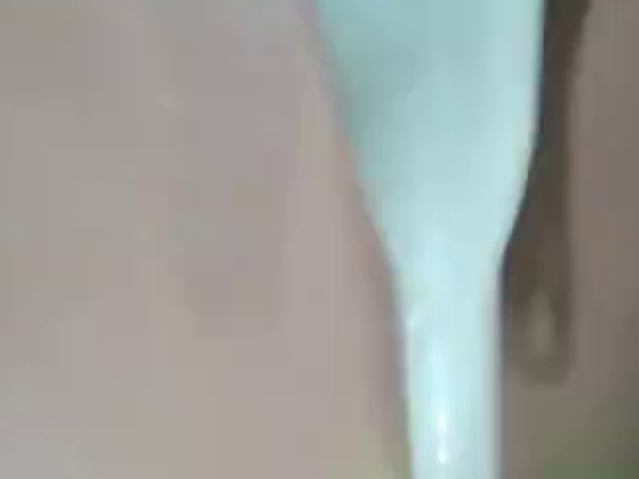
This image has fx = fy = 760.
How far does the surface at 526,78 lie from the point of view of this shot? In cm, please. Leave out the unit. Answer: 14.9
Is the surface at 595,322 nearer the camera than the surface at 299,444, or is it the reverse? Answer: surface at 595,322
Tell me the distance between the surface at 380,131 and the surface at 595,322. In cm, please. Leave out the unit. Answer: 14.1
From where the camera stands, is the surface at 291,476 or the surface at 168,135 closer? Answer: surface at 168,135
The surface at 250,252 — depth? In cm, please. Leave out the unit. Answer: 27.4
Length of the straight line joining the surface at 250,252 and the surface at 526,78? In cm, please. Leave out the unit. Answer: 14.6
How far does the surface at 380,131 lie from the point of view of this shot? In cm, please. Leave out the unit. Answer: 15.8
